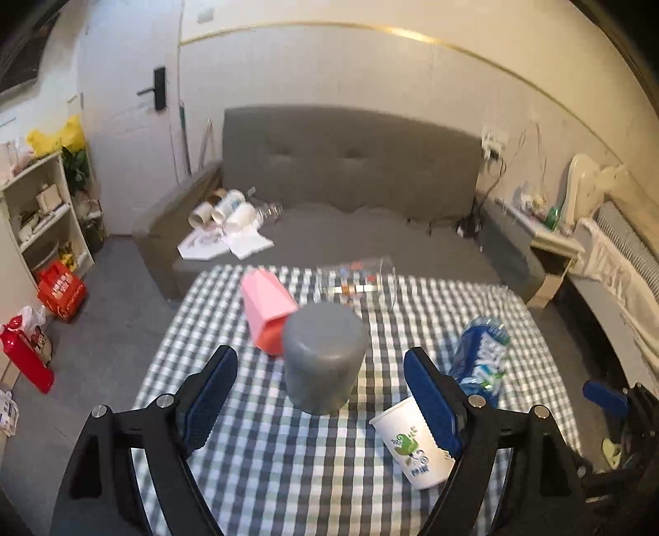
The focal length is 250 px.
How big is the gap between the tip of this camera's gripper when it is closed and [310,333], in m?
0.053

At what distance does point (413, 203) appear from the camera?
1.007 m

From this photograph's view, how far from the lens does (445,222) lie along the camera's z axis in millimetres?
1028

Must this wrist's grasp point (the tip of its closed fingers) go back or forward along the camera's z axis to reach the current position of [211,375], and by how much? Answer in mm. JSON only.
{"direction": "back", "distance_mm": 49}

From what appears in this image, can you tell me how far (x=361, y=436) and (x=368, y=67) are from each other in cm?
120.6

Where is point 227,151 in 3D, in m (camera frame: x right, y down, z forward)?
(-0.412, -0.583, 0.967)

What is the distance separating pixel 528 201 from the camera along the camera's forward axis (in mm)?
898

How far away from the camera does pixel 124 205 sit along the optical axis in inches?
49.79

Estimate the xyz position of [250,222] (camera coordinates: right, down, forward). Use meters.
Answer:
(-0.261, -0.225, 0.904)

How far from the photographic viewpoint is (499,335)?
23.0 cm

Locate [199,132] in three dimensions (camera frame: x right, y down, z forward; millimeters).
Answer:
(-598, -739, 990)

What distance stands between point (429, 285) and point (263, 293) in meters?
0.270

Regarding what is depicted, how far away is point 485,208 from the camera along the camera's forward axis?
0.904 m

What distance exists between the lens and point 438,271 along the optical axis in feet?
2.543

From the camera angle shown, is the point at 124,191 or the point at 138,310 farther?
the point at 124,191

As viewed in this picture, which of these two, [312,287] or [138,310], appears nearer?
[312,287]

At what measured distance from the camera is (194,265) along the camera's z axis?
73.9cm

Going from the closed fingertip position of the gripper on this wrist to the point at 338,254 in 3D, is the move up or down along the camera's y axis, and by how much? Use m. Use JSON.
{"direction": "up", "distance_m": 0.127}

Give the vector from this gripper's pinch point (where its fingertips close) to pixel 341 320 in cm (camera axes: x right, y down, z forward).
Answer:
(1.6, -0.5, 6.4)

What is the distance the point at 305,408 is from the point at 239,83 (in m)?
1.240

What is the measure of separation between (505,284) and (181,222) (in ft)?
3.960

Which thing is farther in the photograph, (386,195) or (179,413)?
(386,195)

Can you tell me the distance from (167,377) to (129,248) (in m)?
1.553

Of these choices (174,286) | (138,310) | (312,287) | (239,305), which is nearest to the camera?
(239,305)

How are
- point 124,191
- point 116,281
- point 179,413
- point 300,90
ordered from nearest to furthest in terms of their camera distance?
point 179,413
point 300,90
point 116,281
point 124,191

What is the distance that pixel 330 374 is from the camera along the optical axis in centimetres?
17.7

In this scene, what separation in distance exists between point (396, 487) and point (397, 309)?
23.7cm
